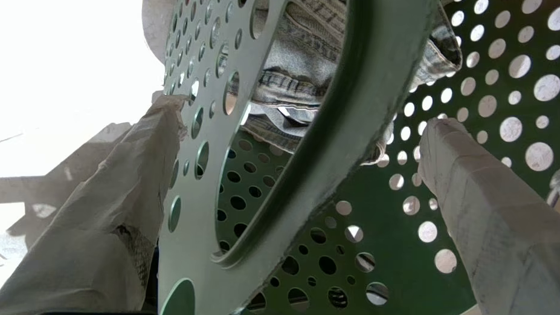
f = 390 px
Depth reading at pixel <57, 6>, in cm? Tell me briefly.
Pixel <57, 6> appears at a camera distance of 41.4 cm.

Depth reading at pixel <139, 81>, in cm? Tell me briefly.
Pixel <139, 81> appears at a camera distance of 50.5 cm.

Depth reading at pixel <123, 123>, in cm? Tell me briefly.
Pixel <123, 123> appears at a camera distance of 54.4 cm.

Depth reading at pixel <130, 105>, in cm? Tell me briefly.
Pixel <130, 105> appears at a camera distance of 52.5 cm.

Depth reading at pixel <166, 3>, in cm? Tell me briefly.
Pixel <166, 3> appears at a camera distance of 44.9 cm.

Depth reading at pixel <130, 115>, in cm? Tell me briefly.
Pixel <130, 115> appears at a camera distance of 53.5 cm.

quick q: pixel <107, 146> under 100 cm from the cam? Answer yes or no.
yes

